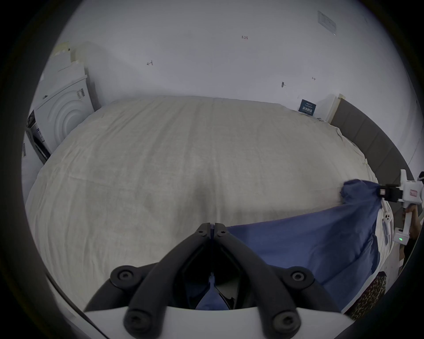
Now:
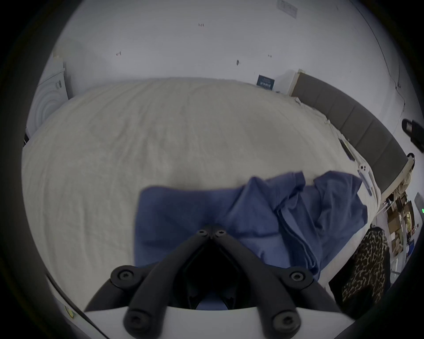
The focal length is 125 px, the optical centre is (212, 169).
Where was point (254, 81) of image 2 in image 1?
[297, 105]
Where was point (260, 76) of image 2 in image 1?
[302, 100]
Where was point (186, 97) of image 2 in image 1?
[255, 155]
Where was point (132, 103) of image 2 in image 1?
[192, 160]
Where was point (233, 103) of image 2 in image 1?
[299, 163]
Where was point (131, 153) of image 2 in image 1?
hidden
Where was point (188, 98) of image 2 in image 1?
[257, 157]
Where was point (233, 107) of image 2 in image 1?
[301, 171]
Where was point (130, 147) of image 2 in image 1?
hidden
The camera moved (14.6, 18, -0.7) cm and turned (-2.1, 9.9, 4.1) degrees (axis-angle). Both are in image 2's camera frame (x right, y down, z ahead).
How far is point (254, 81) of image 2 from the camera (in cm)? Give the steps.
Match in image 1: (297, 105)
Lens distortion: too large to triangulate
Estimated depth ≈ 89.4 cm
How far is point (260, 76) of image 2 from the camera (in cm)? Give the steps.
Match in image 1: (302, 100)
Lens distortion: too large to triangulate
Estimated depth ≈ 86.1 cm
